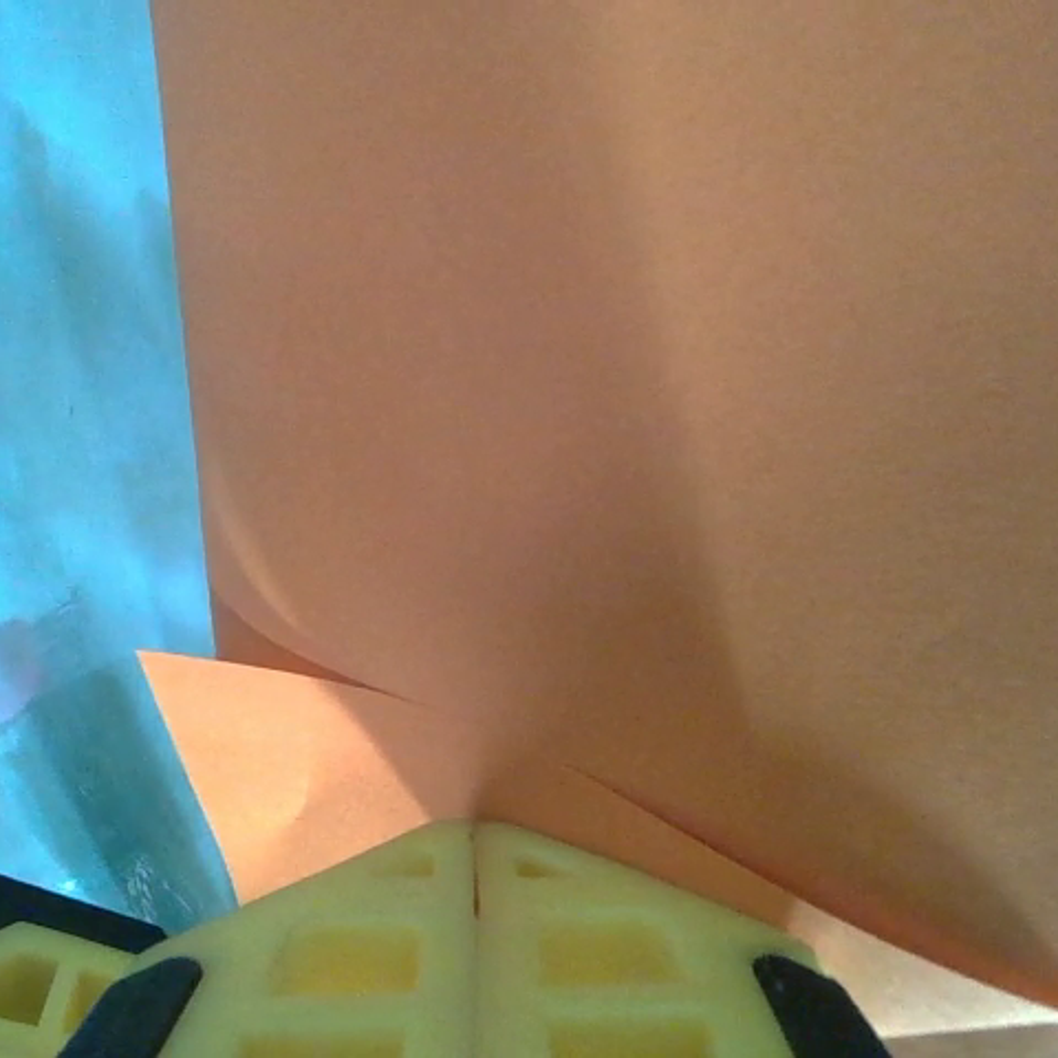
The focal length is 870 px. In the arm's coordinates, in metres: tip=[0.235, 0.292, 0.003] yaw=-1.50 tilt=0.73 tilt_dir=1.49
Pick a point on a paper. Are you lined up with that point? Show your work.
Paper: at (684, 373)
Where the gripper would land if it went straight down: (483, 861)
Offset right in the image ≈ 0.019 m
Offset up in the image ≈ 0.055 m
Image right, in the arm's axes = (cos(yaw), sin(yaw)) = (cos(-1.50), sin(-1.50)) = (0.071, -0.997)
Image up, in the arm's axes = (-sin(yaw), cos(yaw)) = (0.997, 0.071)
Move = offset right × image right + offset up × image up = 0.019 × (0.071, -0.997) + 0.055 × (0.997, 0.071) = (0.056, -0.015) m
Goal = tip + move = (0.235, 0.292) + (0.056, -0.015) = (0.291, 0.277) m
Length of the move = √(0.056² + (-0.015)²) = 0.058 m
Lined up (within 0.02 m)? 0.058 ≥ 0.02, so no
